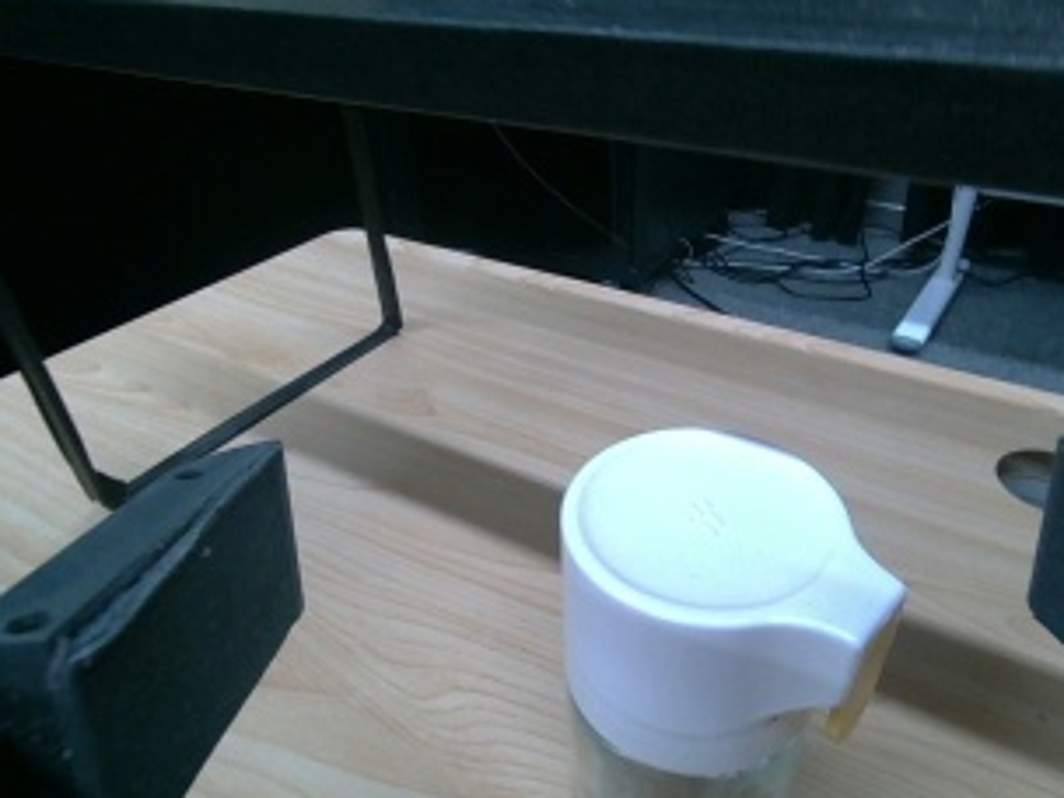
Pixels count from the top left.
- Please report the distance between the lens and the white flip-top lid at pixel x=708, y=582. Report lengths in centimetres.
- 13.9 centimetres
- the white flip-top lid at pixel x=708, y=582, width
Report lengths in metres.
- 0.068 metres
